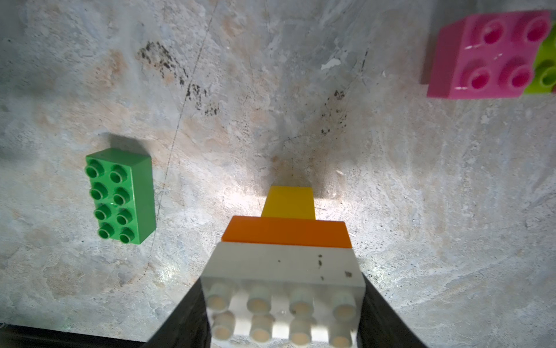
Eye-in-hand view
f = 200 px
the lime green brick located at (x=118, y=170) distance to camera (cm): 12.9
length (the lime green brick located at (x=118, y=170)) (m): 0.067
